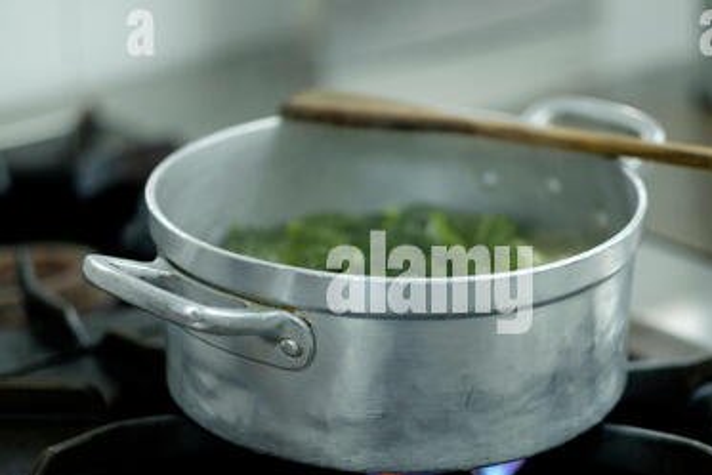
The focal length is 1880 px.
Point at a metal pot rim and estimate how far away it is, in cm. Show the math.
Pixel: (317, 281)
Endpoints: (153, 235), (627, 258)
Span in pixels = sqrt((627 - 153)**2 + (258 - 235)**2) = 475 px
Real span ~ 25.2 cm
Depth = focal length * real span / span in pixels = 1880 * 25.2 / 475 = 99.7 cm
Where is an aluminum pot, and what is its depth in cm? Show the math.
Pixel: (388, 361)
Endpoints: (102, 287), (628, 292)
Span in pixels = sqrt((628 - 102)**2 + (292 - 287)**2) = 526 px
Real span ~ 28.8 cm
Depth = focal length * real span / span in pixels = 1880 * 28.8 / 526 = 102.9 cm
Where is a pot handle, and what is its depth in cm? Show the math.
Pixel: (205, 317)
Endpoints: (84, 262), (312, 351)
Span in pixels = sqrt((312 - 84)**2 + (351 - 262)**2) = 245 px
Real span ~ 12.9 cm
Depth = focal length * real span / span in pixels = 1880 * 12.9 / 245 = 99.0 cm
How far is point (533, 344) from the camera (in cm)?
101.1
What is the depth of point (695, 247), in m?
1.43
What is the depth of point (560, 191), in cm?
123.2
